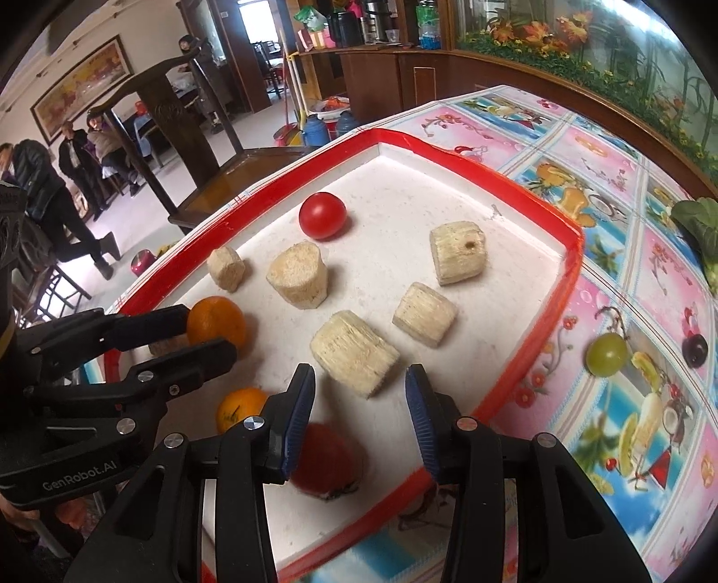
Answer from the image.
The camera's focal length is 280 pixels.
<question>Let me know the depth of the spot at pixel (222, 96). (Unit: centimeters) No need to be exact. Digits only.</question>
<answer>242</answer>
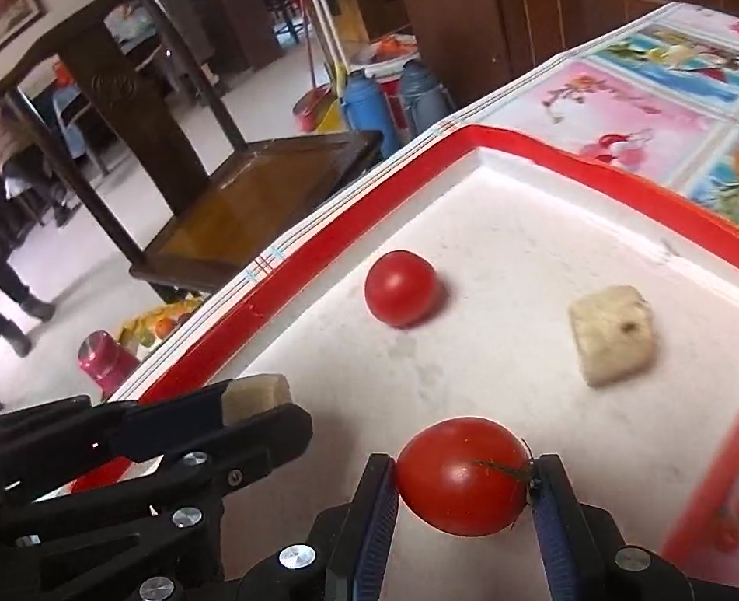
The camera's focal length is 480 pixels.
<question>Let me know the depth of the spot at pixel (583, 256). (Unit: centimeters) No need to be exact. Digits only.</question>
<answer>20</answer>
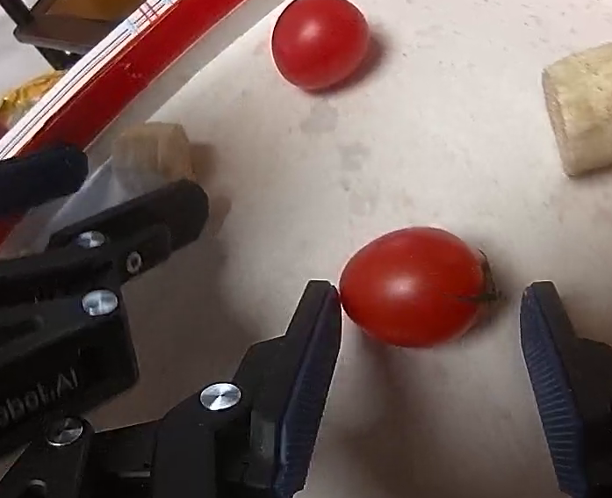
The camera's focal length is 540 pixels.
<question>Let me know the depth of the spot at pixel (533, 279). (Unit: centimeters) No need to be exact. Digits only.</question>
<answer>13</answer>
